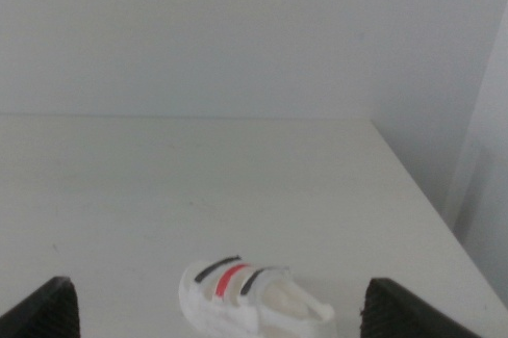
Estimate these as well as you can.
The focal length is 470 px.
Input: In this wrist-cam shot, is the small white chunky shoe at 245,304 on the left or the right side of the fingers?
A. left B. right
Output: B
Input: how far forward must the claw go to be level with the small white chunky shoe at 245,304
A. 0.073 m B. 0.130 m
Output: B
